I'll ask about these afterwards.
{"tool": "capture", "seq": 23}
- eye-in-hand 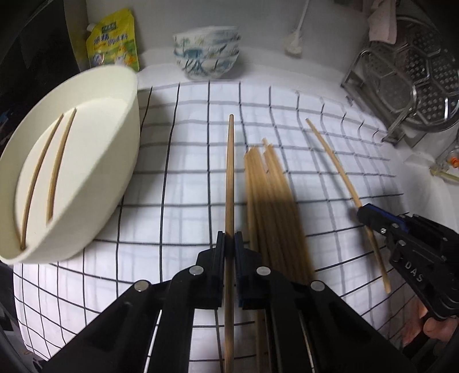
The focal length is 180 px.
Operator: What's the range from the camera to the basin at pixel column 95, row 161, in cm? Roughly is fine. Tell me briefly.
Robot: The depth is 9 centimeters.
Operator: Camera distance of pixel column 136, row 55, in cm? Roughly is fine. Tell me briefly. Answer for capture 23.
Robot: Estimated at 26 centimeters.
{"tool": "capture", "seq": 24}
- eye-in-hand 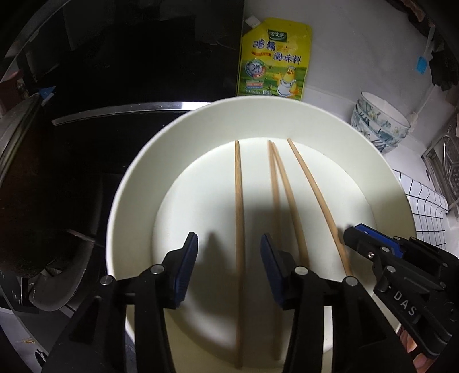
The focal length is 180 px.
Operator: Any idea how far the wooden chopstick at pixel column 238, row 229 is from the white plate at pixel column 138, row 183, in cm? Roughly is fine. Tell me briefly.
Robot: Somewhere around 10 centimeters.
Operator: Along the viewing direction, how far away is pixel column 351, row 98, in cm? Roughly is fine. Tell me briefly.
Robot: I'd estimate 28 centimeters.
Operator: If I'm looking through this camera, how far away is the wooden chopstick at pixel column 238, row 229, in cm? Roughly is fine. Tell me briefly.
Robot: 16 centimeters from the camera.
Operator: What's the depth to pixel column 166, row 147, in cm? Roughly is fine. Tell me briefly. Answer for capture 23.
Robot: Roughly 20 centimeters from the viewpoint.
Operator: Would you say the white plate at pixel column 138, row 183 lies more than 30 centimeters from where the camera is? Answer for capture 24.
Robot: no
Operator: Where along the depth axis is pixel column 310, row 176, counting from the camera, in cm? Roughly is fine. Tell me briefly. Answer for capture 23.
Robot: It's roughly 20 centimeters from the lens.
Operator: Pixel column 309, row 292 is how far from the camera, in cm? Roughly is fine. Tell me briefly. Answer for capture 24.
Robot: Roughly 6 centimeters.
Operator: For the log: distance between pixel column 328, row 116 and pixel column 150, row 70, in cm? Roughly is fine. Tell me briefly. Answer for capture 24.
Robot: Approximately 28 centimeters.
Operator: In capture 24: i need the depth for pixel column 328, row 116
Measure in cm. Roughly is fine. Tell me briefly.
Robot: That's 17 centimeters.
